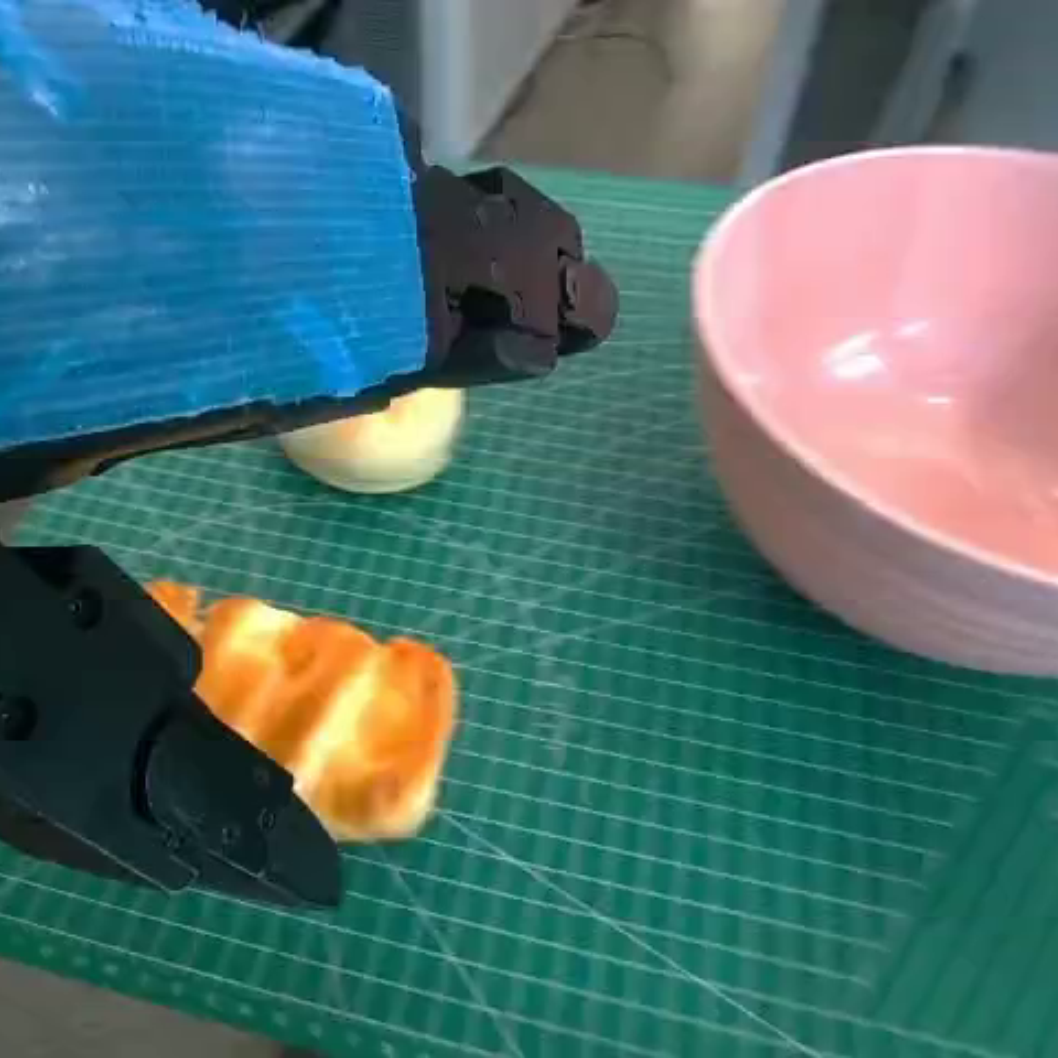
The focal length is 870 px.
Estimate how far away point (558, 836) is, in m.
0.248
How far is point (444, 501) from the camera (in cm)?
32.7
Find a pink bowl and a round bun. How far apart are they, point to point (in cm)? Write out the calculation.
Pink bowl: pixel (953, 386), depth ≈ 33.8 cm
Round bun: pixel (373, 437), depth ≈ 30.2 cm
Gap across the image ≈ 22.7 cm
Depth gap = 33.8 - 30.2 = 3.6 cm
Straight-line distance = √(gap across the image² + depth gap²) = √(22.7² + 3.6²) = 23.0 cm
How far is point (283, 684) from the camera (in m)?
0.237
